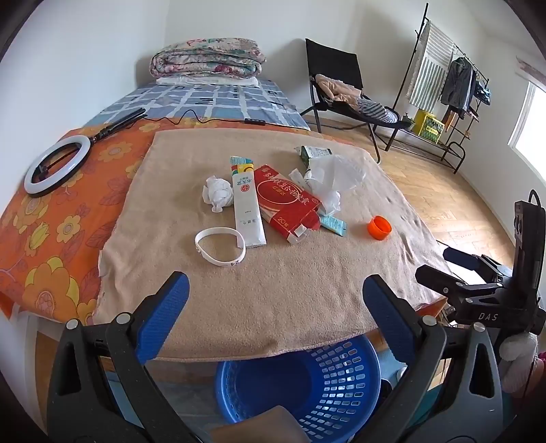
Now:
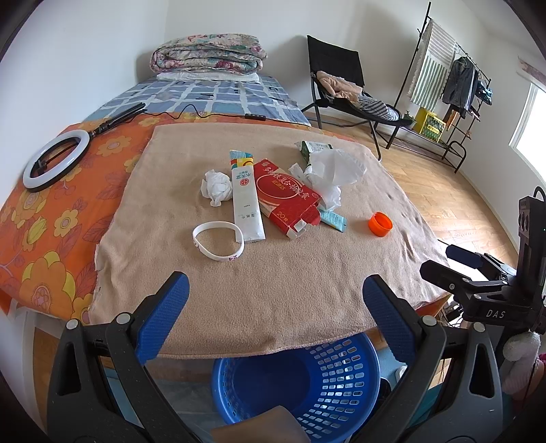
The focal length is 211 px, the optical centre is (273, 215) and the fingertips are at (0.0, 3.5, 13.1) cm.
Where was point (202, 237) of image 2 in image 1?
[204, 242]
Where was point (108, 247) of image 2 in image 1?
[112, 253]
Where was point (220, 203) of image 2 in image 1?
[221, 209]
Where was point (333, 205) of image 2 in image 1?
[333, 210]
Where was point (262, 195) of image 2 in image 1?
[263, 201]
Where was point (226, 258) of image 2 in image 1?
[228, 264]
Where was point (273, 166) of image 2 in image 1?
[273, 171]
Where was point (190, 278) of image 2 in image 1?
[191, 280]
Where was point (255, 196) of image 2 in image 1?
[256, 202]
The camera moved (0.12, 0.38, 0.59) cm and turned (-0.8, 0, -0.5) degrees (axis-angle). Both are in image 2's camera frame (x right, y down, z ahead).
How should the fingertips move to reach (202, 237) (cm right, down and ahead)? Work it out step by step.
Same point in image 1: (204, 242)
Lens distortion: small
Without the rotation = (204, 242) rotated by (0.8, 0, 0.5) degrees = (204, 238)
Disparity in x = 204 - 202 = 2 px, too small to triangulate
Depth by eye ≈ 28.0 cm
Right of the camera ≈ -9.9 cm
Down from the camera ≈ 3.0 cm
Offset = (right, down, depth) - fingertips = (-9.9, 3.0, 28.0) - (0.0, 3.5, 13.1) = (-9.9, -0.5, 14.9) cm
Between the fingers? no
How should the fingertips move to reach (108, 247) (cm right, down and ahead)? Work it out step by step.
Same point in image 1: (112, 253)
Lens distortion: too large to triangulate
Depth by eye ≈ 21.9 cm
Right of the camera ≈ -22.5 cm
Down from the camera ≈ 4.4 cm
Offset = (right, down, depth) - fingertips = (-22.5, 4.4, 21.9) - (0.0, 3.5, 13.1) = (-22.5, 0.9, 8.8) cm
Between the fingers? no
